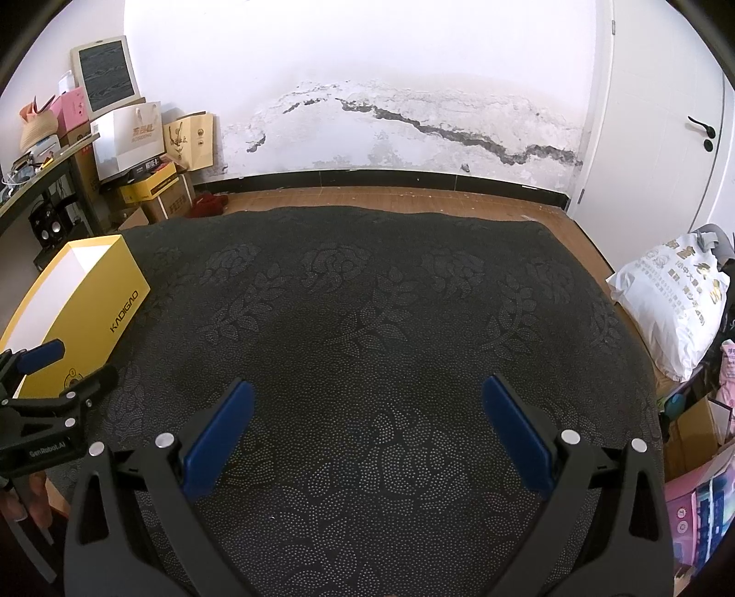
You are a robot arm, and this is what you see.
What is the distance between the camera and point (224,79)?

about 41.3 inches

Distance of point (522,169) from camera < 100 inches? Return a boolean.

true

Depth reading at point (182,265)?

about 15.3 inches

